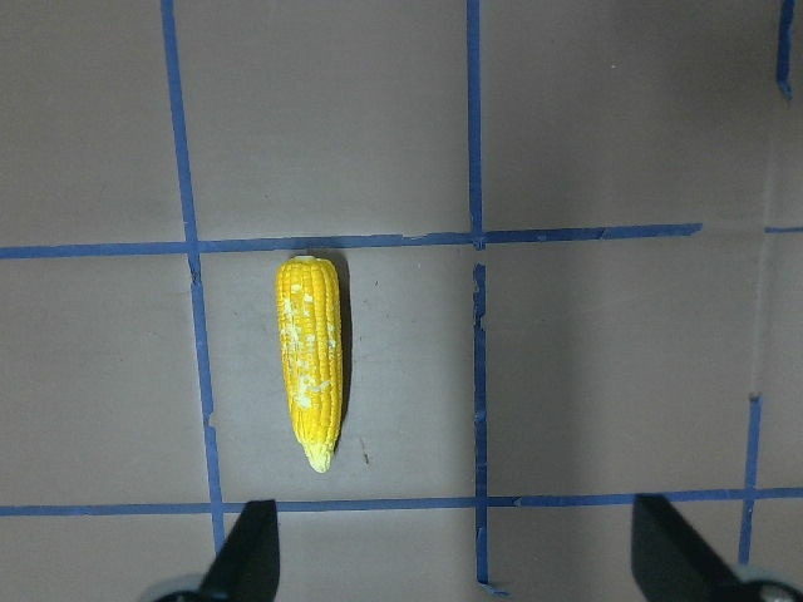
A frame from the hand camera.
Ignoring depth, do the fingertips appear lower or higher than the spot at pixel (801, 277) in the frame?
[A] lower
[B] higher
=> A
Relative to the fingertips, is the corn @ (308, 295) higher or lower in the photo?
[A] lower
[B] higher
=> B
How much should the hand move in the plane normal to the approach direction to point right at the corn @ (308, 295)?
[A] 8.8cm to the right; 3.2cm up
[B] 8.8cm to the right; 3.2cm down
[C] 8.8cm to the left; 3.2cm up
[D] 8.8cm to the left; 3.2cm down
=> C
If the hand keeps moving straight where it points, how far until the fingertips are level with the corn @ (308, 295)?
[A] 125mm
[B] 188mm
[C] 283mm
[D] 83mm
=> C
